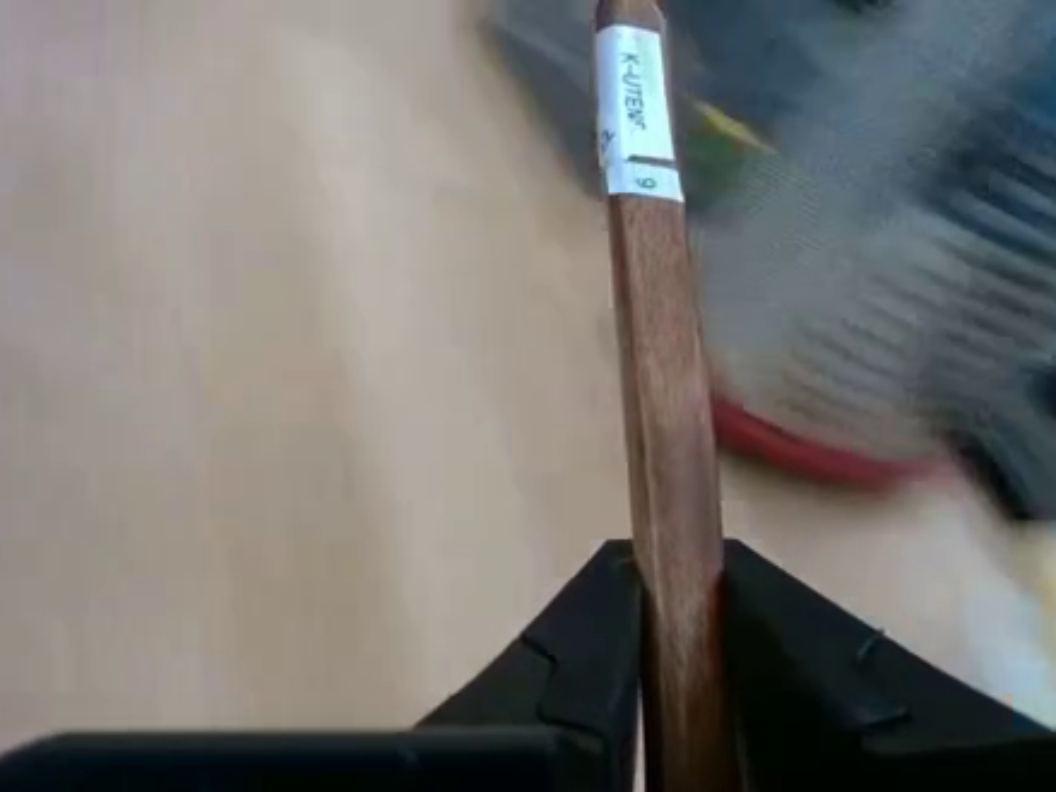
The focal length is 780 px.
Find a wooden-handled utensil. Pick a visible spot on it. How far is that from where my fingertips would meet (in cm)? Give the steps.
Where the fingertips would meet: pixel (668, 570), depth ≈ 10.9 cm
Wooden-handled utensil: pixel (672, 653), depth ≈ 9.0 cm
Ahead = object depth − fingertip depth = 9.0 − 10.9 = -1.9 cm
Right of the fingertips ≈ -0.1 cm
Down from the fingertips ≈ 0.6 cm
Total distance = √(ahead² + right² + down²) = √((-1.9)² + (-0.1)² + 0.6²) = 2.0 cm
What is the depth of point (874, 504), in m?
0.35
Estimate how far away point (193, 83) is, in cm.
30.3
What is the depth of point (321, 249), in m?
0.28
